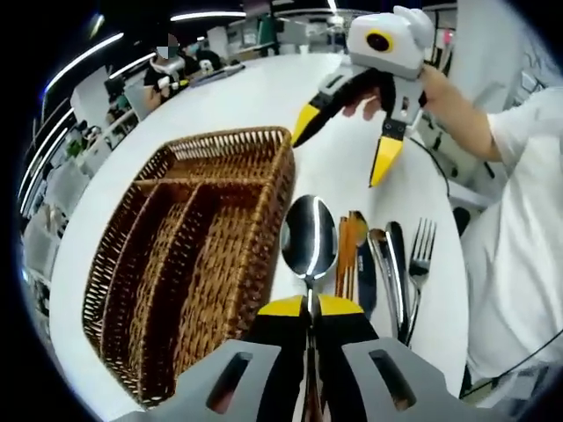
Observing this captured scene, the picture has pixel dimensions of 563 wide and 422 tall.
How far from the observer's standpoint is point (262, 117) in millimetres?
342

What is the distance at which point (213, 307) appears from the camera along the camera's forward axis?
142 millimetres

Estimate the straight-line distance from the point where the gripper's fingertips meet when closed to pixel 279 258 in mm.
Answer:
53

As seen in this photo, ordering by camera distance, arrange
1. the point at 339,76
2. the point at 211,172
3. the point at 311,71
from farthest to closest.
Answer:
the point at 311,71 → the point at 211,172 → the point at 339,76

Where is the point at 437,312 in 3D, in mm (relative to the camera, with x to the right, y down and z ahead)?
(129, 91, 125)

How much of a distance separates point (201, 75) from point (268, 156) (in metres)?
1.017

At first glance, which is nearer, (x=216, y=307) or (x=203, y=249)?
(x=216, y=307)

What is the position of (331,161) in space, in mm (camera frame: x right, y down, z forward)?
(40, -76, 244)

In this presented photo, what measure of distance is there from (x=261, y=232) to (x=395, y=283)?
0.414 feet

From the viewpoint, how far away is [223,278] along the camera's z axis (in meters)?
0.158

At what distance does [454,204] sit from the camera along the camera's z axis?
0.318m

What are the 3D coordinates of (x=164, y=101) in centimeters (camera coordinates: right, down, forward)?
(-83.6, -70.0, 72.9)

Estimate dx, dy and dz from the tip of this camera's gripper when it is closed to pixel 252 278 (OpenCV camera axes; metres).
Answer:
(-0.035, -0.005, 0.007)

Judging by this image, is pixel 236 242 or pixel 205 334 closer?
pixel 205 334

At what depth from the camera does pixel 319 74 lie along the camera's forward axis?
55.0cm

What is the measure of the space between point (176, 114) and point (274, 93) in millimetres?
379

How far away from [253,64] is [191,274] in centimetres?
133.6

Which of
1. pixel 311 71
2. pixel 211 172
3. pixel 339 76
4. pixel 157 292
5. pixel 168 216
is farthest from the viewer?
pixel 311 71

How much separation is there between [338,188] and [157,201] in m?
0.232

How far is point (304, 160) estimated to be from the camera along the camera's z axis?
0.815 ft

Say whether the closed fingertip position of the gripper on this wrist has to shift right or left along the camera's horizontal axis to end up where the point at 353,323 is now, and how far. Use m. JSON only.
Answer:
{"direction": "right", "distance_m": 0.025}

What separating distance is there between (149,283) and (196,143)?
0.708 feet

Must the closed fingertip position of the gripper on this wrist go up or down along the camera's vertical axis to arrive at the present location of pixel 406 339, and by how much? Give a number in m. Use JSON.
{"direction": "down", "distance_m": 0.055}

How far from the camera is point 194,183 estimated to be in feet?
0.582

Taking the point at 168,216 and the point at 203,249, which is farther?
the point at 168,216

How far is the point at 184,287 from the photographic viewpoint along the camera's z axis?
14.9cm

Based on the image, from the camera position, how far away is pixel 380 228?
18.2 cm
